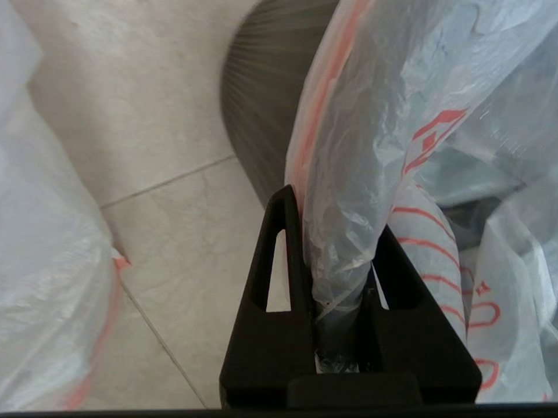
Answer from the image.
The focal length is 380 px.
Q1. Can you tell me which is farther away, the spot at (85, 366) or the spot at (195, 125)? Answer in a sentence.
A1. Of the pair the spot at (85, 366) and the spot at (195, 125), the one farther out is the spot at (195, 125).

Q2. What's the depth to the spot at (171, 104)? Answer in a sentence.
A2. From the lens, the spot at (171, 104) is about 34.8 cm away.

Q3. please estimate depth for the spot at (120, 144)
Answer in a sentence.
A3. The spot at (120, 144) appears at a camera distance of 34.6 cm.

